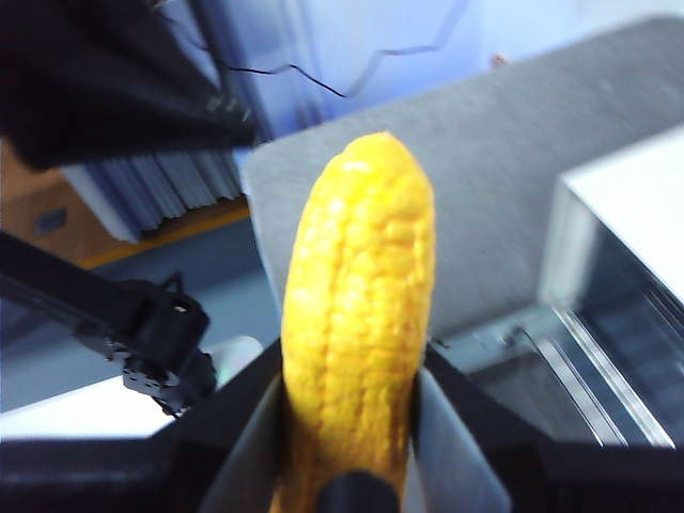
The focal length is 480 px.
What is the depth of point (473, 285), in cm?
54.8
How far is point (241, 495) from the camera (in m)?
0.085
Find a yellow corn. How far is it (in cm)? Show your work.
Pixel: (358, 298)
Opposite edges: (282, 317), (426, 333)
Size in the image = sqrt((426 - 282)^2 + (333 - 317)^2) = 145 px
True size: about 3.1 cm
Distance = focal length * true size / size in the image = 480 * 3.1 / 145 = 10.3 cm
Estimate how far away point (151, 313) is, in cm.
43.9
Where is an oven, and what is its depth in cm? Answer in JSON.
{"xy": [619, 214], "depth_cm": 32.7}
